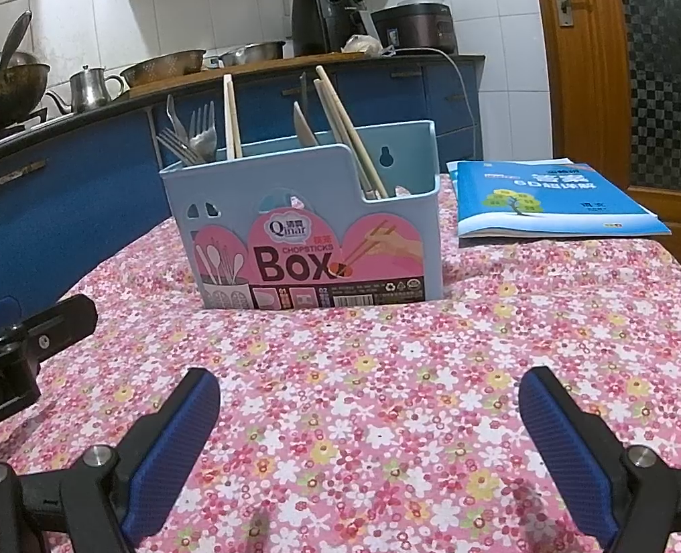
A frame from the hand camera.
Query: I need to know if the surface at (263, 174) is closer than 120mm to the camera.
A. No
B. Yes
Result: A
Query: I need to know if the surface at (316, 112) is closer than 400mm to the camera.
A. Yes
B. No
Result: B
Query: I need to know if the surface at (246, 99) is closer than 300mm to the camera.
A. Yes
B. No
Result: B
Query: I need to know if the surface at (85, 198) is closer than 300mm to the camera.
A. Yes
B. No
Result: B
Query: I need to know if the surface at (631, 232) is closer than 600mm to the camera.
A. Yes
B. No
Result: A
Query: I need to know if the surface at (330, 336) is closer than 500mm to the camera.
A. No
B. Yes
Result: B
